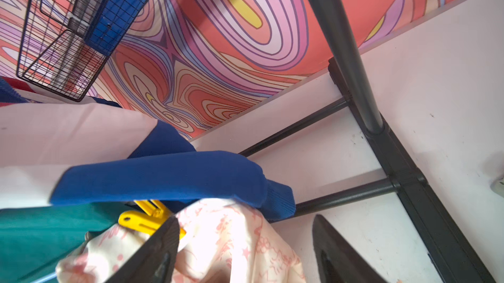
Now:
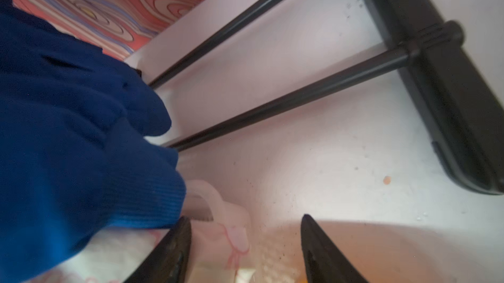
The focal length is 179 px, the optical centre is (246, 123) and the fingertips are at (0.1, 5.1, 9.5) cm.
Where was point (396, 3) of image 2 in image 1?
[380, 148]
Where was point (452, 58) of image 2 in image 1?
[421, 196]
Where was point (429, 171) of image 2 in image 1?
[431, 279]
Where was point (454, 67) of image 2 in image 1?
[422, 201]
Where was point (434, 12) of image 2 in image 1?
[406, 160]
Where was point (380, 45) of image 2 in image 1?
[380, 170]
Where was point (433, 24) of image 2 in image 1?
[405, 169]
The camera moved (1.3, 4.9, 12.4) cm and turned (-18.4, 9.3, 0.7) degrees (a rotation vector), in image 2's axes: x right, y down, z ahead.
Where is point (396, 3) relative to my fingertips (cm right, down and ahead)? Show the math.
Same point in image 1: (380, 148)
Lens distortion: small, but non-square pixels can throw off triangulation
Depth ≈ 16.9 cm
Right of the camera ≈ 14.2 cm
Down from the camera ≈ -10.6 cm
From the fingertips = (right, down, depth) − fingertips = (14.2, -10.6, 16.9) − (0.1, 5.1, 9.5) = (14.1, -15.7, 7.4) cm
Between the fingers? no
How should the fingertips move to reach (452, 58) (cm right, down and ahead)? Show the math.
Same point in image 1: (421, 196)
Lens distortion: small
Corrected for the turn = (421, 196) rotated by (18.4, -9.3, -0.7) degrees = (363, 128)
Parallax in x = 363 − 452 = -89 px
Pixels from centre = 363 − 246 = 117 px
Depth = (focal length × move right − pixels from centre × move ahead) / parallax = (179 × 1.3 − 117 × 12.4) / (-89) = (232.7 − 1450.8) / (-89) = -1218.1 / (-89) = 13.7 cm
Right of the camera ≈ 15.8 cm
Down from the camera ≈ -4.7 cm
From the fingertips = (right, down, depth) − fingertips = (15.8, -4.7, 13.7) − (0.1, 5.1, 9.5) = (15.7, -9.8, 4.2) cm
Between the fingers? no
